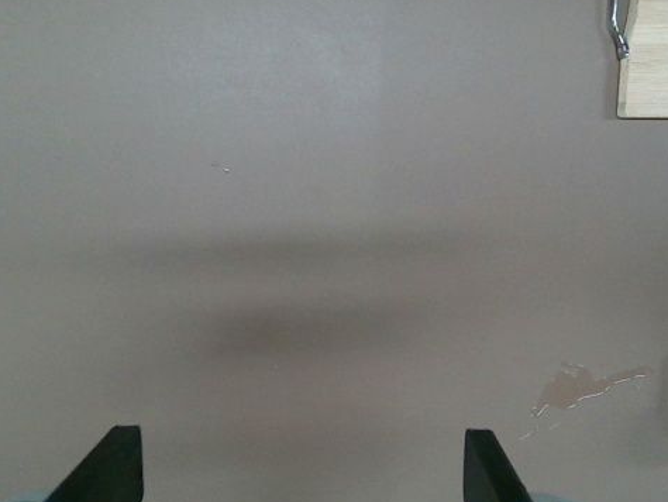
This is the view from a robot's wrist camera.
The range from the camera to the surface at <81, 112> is 0.525m.
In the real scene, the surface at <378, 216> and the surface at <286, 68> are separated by 0.174m, point to point.
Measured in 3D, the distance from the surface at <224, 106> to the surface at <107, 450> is 0.444m.
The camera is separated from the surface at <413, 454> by 0.630m.
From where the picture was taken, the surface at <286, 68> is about 0.529m away.
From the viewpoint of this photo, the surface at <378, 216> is 0.568m away.
